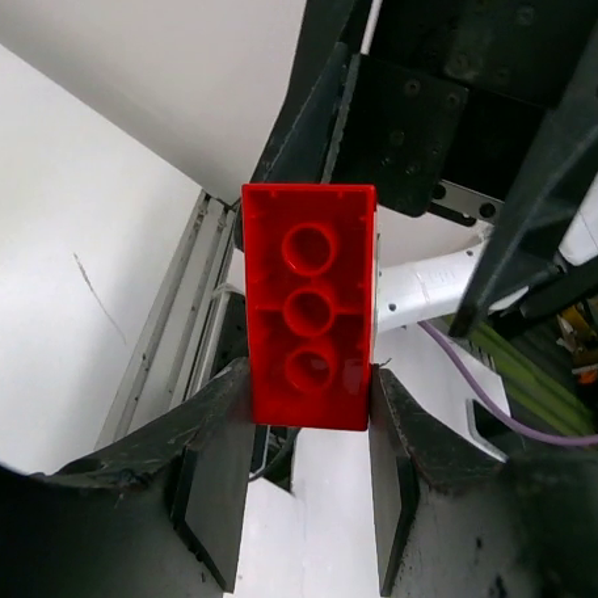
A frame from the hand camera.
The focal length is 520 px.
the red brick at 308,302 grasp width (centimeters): 3.3
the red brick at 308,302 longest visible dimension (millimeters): 63
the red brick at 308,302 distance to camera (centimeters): 13.1
